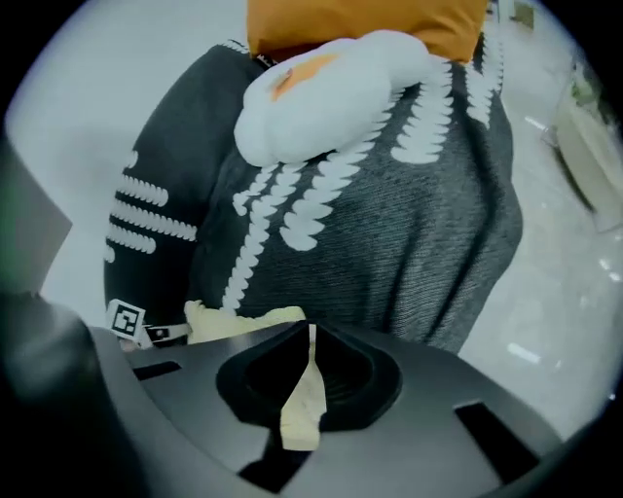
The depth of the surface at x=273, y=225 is seventeen centimetres.
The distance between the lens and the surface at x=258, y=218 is nineteen centimetres.
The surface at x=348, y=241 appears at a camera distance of twelve centimetres.
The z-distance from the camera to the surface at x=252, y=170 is twenty-two centimetres.
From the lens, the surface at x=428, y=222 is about nine centimetres away.
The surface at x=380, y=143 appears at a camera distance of eleven centimetres.
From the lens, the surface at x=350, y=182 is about thirteen centimetres away.
